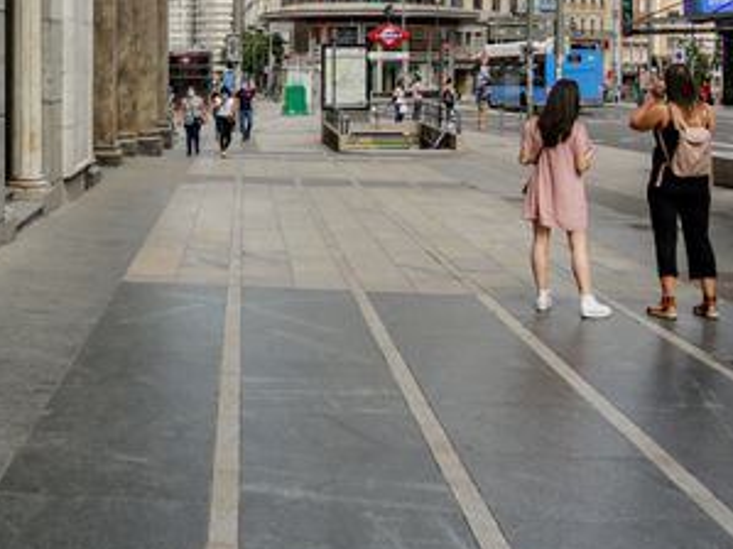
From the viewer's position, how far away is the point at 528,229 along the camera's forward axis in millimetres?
15214

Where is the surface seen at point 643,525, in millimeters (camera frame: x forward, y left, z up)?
(5361, -1037, -960)

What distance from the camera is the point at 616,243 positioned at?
14237mm

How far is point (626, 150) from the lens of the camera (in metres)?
30.8

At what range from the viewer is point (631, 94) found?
81077 mm

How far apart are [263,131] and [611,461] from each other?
36.9 m

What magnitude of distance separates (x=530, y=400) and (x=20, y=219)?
806 cm

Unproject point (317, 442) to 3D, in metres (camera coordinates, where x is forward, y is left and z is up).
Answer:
(6.20, 0.26, -0.80)

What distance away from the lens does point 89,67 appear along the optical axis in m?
19.5

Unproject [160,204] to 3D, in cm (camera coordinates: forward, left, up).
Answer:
(1701, 286, 95)

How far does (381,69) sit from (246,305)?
38020 millimetres

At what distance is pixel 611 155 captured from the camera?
1141 inches

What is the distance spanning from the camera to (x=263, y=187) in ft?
65.6

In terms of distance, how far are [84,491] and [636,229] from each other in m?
11.3

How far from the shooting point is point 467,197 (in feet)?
62.6

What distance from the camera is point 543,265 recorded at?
32.9 feet

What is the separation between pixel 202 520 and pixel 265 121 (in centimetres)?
4888
